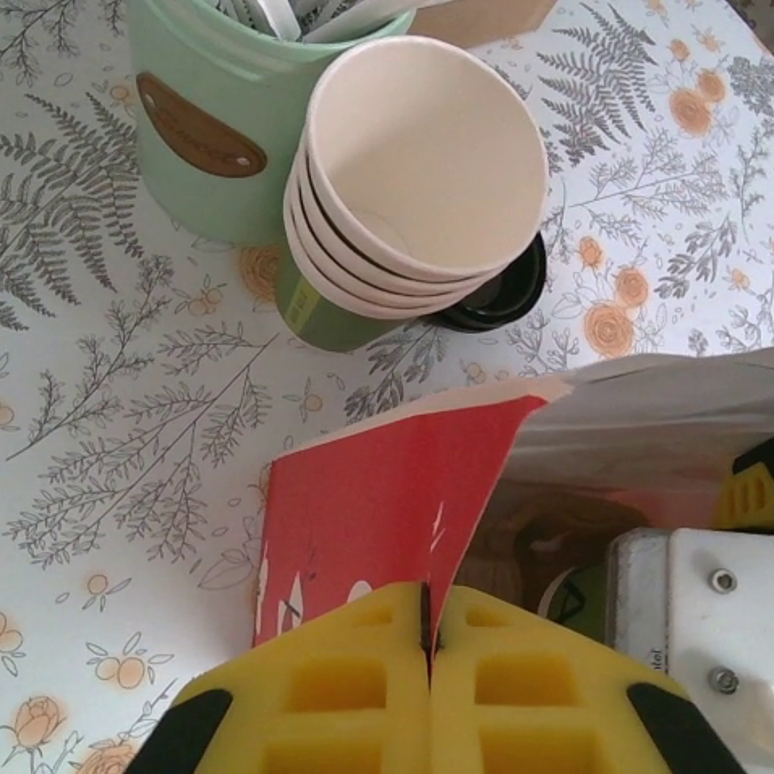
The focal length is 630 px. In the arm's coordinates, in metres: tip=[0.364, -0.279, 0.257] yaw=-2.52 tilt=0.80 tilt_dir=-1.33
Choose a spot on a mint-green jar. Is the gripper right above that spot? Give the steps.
Mint-green jar: at (225, 86)
Spot straight below the gripper: (254, 582)
Offset right in the picture: about -0.034 m
Offset up in the picture: about 0.172 m
Picture right, in the arm's axes = (cos(yaw), sin(yaw)) = (cos(-2.52), sin(-2.52)) = (-0.813, -0.582)
Picture up, in the arm's axes = (-sin(yaw), cos(yaw)) = (0.582, -0.813)
Move = offset right * picture right + offset up * picture up = -0.034 * (-0.813, -0.582) + 0.172 * (0.582, -0.813) = (0.128, -0.120) m
Goal = tip + move = (0.364, -0.279) + (0.128, -0.120) = (0.492, -0.399) m
Distance to move = sqrt(0.128^2 + (-0.120)^2) = 0.175 m
Lined up (within 0.02 m)? 0.175 >= 0.02, so no
